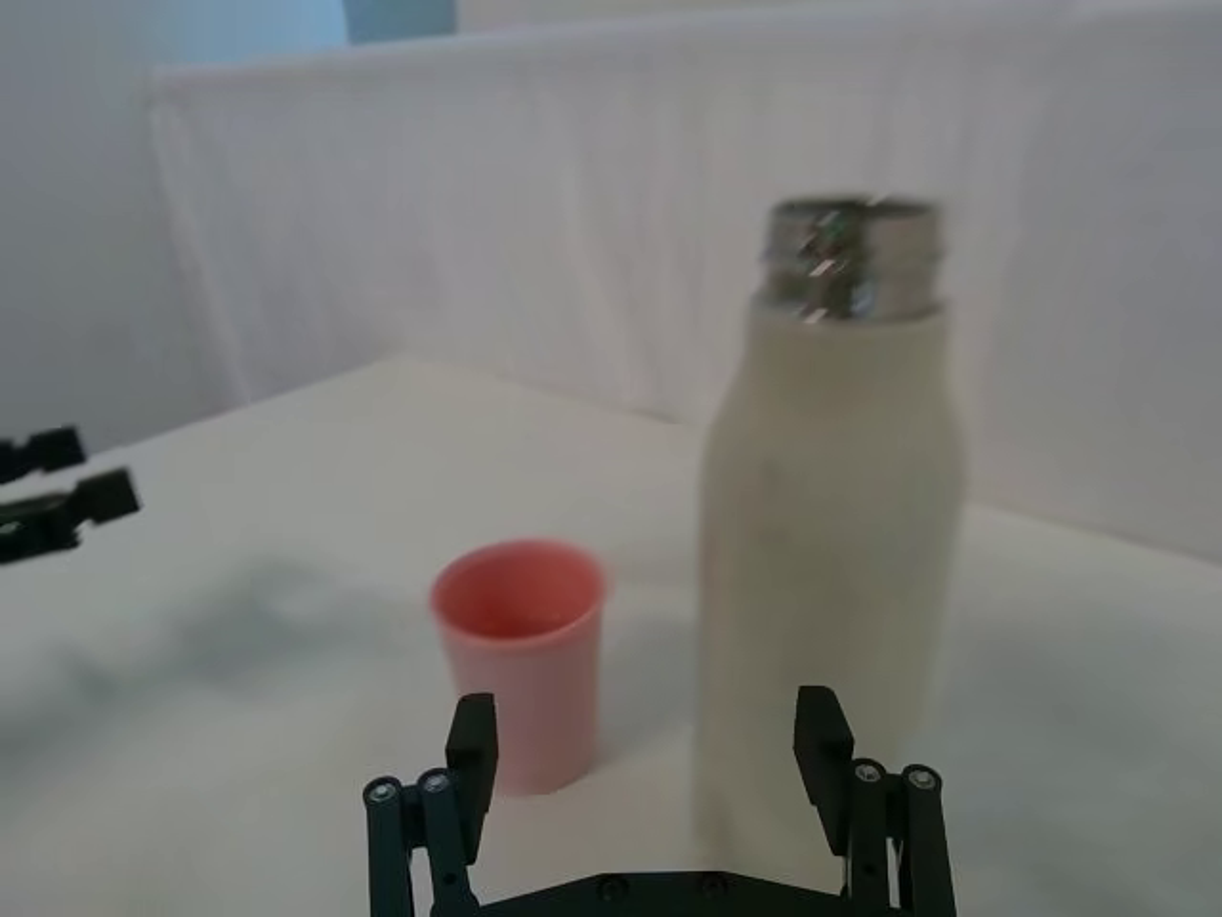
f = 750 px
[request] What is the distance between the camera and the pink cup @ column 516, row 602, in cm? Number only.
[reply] 31.7
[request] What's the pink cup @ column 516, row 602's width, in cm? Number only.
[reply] 5.4
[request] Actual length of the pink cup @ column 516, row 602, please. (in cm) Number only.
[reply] 9.8
